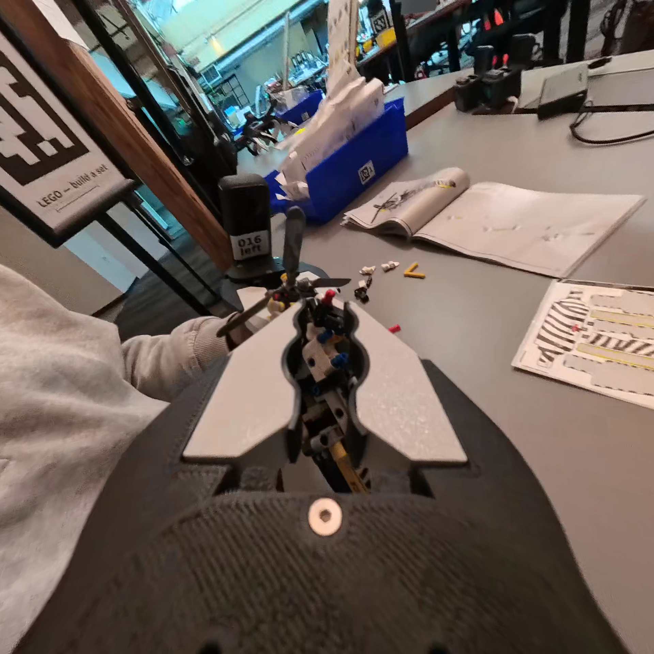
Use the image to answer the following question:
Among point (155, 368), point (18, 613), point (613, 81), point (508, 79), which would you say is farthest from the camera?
point (508, 79)

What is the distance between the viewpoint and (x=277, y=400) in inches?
3.05

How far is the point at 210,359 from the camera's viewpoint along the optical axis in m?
0.316

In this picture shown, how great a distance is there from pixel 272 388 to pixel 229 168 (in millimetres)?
2328

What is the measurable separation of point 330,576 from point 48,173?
717 millimetres

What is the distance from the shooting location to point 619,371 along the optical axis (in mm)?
185

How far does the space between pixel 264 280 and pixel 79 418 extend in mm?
187

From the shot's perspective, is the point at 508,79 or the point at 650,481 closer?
the point at 650,481

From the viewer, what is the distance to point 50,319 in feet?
0.848

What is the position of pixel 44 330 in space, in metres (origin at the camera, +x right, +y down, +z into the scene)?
(-0.256, 0.004, 0.249)

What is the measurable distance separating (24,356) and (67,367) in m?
0.027

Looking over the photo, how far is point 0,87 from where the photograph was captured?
16.94 inches

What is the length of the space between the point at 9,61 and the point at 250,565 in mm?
789

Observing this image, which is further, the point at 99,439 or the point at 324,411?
the point at 99,439

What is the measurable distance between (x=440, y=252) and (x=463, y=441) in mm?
328

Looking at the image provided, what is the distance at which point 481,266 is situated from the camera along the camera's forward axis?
303 millimetres

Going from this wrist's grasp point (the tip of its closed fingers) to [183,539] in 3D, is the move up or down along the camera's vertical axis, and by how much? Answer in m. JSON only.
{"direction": "down", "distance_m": 0.051}

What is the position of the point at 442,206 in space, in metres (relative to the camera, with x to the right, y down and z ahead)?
(0.165, -0.172, 0.392)

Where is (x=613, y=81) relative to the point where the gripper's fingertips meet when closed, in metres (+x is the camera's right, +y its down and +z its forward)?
(0.452, -0.372, 0.279)

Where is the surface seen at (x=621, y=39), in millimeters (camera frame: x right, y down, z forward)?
(1791, -1752, 1669)

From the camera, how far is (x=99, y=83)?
1.313m

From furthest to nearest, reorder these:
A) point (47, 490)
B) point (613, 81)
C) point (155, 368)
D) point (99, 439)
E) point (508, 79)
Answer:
point (508, 79) → point (613, 81) → point (155, 368) → point (99, 439) → point (47, 490)

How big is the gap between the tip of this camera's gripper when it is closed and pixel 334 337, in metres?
0.021

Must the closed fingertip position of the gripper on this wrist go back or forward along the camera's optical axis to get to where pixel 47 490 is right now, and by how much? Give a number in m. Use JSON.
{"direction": "forward", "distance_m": 0.032}

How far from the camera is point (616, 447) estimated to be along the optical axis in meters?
0.162

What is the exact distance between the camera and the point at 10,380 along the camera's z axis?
19.6 centimetres
